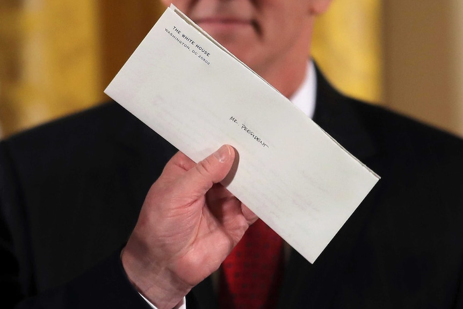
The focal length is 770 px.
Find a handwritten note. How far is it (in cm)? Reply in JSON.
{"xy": [248, 124], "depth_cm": 68.0}
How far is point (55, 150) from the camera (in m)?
0.984
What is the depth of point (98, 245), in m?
0.914
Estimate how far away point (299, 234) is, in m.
0.702
